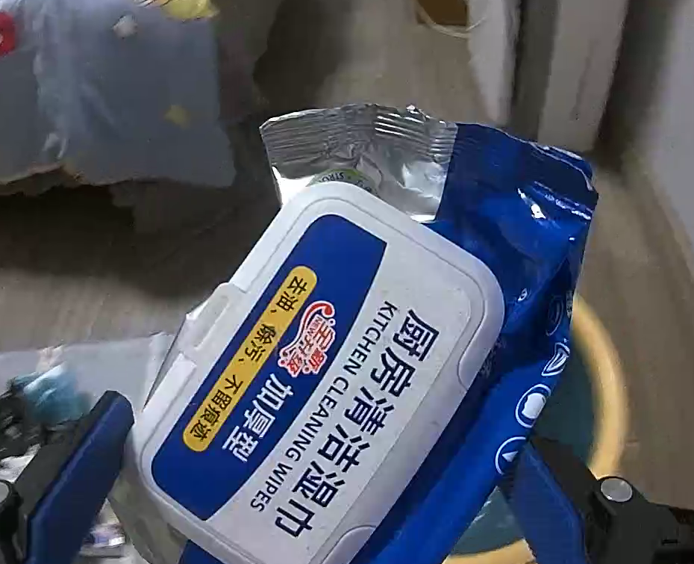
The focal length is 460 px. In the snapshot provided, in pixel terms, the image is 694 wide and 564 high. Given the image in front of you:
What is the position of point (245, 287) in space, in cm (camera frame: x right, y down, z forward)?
(-2.4, 0.1, 10.7)

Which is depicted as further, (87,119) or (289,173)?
(87,119)

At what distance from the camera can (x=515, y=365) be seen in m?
0.102

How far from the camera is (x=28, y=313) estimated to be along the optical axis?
0.712 m

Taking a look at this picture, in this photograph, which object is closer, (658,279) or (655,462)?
(655,462)

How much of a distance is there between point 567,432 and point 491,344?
0.312 m

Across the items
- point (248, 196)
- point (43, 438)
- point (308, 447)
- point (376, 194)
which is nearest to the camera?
point (308, 447)

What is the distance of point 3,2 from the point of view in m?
0.444

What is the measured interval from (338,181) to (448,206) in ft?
0.100

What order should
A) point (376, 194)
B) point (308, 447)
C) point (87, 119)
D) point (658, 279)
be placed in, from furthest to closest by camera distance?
point (658, 279) → point (87, 119) → point (376, 194) → point (308, 447)

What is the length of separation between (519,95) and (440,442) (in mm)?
844

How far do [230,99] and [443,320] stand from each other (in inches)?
31.87

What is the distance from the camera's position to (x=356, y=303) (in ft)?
0.340

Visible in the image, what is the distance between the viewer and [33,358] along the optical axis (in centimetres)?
38.5

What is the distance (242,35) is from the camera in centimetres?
86.1

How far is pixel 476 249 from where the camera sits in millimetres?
108

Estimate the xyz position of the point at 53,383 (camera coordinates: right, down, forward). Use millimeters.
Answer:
(-246, 88, 323)

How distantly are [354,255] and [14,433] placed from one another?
35.5cm

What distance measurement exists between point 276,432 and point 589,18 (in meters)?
0.852

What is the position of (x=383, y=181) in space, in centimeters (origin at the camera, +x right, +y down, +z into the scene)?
(1.0, -2.6, 11.9)

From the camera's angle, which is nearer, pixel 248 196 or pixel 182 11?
pixel 182 11

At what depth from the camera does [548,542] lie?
0.075 meters

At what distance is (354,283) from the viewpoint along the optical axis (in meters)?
0.105
